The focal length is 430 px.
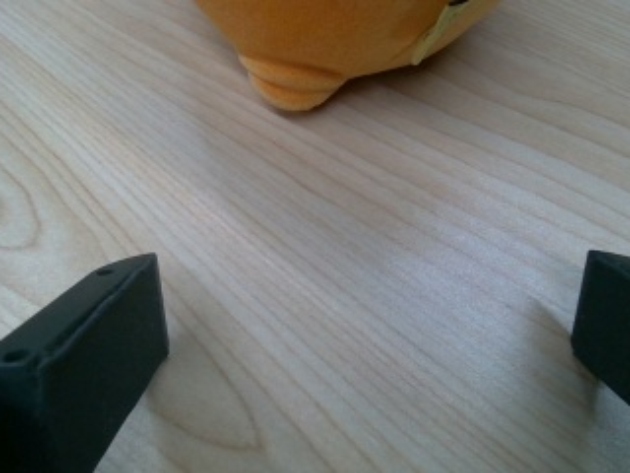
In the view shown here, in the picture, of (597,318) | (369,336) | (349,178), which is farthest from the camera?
(349,178)

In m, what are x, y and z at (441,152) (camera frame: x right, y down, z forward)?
(0.036, -0.024, 0.121)

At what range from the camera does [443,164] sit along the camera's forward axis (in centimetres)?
11.9

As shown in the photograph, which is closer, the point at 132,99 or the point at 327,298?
the point at 327,298

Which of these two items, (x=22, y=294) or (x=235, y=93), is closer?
(x=22, y=294)

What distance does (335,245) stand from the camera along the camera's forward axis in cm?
10.9

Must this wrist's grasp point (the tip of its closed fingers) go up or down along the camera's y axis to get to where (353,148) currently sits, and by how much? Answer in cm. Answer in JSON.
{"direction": "up", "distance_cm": 3.2}

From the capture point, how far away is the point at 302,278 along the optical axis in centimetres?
10.5

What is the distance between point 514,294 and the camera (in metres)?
0.101

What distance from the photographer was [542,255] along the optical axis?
10.5cm

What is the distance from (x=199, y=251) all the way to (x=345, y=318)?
0.040 meters

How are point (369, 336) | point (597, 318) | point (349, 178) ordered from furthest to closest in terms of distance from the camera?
point (349, 178), point (369, 336), point (597, 318)

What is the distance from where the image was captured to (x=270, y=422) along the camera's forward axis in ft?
0.297

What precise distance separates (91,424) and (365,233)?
0.234 ft

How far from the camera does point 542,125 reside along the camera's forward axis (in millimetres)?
124

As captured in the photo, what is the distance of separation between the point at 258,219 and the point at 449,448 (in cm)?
6.9

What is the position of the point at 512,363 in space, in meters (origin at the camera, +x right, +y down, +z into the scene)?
(0.044, 0.028, 0.094)

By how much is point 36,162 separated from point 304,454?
0.108 meters

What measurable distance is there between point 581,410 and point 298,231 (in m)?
0.076

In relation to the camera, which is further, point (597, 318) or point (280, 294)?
point (280, 294)

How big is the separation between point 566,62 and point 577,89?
0.48 inches

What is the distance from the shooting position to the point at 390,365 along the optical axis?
0.095m

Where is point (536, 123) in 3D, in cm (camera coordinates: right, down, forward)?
(6.6, -3.4, 12.5)

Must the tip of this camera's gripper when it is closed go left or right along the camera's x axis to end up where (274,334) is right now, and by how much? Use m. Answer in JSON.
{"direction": "left", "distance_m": 0.022}

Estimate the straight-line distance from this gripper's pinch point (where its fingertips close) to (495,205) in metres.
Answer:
0.038

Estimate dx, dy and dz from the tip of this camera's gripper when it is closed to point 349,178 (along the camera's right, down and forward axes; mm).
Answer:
(-3, -22, 6)

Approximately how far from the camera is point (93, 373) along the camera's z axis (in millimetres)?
62
